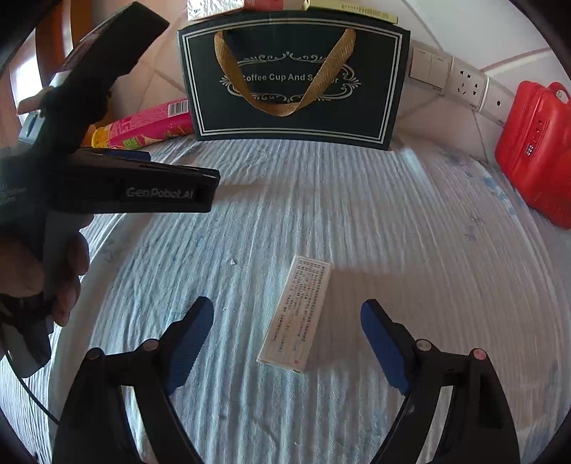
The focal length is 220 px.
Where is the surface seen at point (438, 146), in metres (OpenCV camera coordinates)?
(0.273, -0.170, 0.295)

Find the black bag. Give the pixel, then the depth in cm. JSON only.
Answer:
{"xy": [293, 78], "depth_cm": 19.7}

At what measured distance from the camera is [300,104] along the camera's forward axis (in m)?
0.21

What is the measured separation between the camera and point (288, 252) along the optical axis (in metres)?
0.16

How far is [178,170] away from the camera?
0.11m

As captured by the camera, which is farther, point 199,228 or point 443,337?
point 199,228

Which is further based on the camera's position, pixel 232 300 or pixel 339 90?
pixel 339 90

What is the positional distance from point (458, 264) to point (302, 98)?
0.23 meters

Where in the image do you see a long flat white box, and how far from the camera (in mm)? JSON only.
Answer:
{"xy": [296, 314], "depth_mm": 131}

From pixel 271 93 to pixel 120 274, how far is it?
0.24 meters

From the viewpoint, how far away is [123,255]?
6.29 inches

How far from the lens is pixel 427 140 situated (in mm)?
306

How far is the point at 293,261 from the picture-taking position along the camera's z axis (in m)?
0.15

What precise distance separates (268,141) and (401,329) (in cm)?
25.9

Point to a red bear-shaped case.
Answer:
(535, 150)

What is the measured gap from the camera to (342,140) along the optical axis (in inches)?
10.15

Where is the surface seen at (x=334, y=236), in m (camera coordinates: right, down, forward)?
(0.040, -0.005, 0.173)

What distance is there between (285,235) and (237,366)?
0.338 feet

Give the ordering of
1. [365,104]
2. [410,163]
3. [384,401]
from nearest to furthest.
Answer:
[384,401]
[365,104]
[410,163]

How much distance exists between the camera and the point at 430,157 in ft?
0.86
